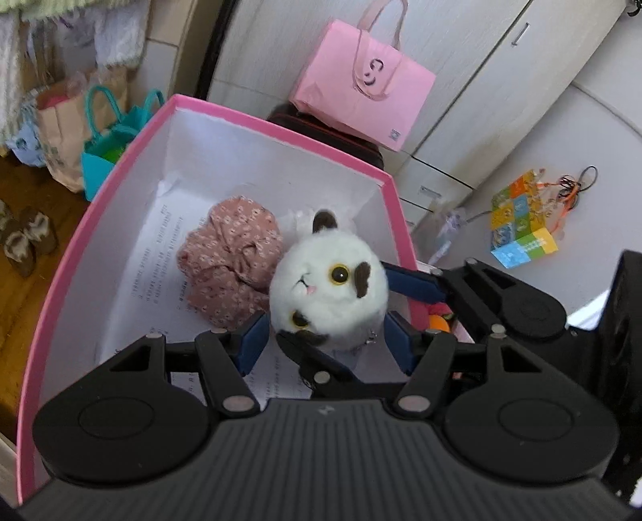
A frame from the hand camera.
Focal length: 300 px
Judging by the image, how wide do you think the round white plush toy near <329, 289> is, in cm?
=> 6.3 cm
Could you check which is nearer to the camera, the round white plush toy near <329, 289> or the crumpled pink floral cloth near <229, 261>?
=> the round white plush toy
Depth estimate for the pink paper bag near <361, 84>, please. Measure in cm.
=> 66.3 cm
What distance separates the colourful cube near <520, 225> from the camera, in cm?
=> 71.9 cm
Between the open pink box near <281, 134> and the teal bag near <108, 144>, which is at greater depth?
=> the teal bag
